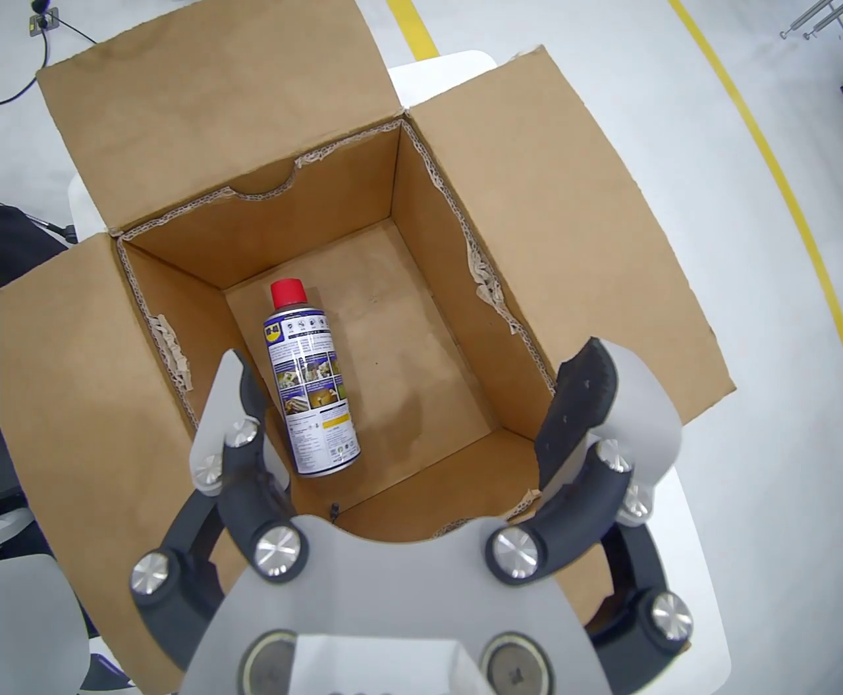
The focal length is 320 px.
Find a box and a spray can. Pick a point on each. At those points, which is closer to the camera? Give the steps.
Box: at (463, 237), depth ≈ 24.2 cm
Spray can: at (303, 355), depth ≈ 29.9 cm
Compare the depths: 24.2 < 29.9
Answer: box
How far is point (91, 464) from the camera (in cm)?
18.9
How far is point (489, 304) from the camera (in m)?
0.255
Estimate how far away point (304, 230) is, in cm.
32.4
